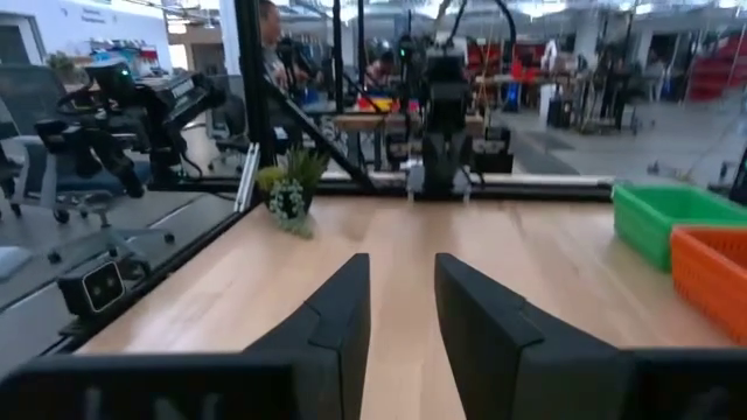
Report the horizontal and vertical correction that brings the gripper in line with the askew orange basket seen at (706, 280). Measure in metres.
Right by 0.340 meters; down by 0.151 meters.
If the end effector travels 0.1 meters straight along where it's pointed, does it stop short of the askew orange basket? Write 1 for yes and 0 for no.
1
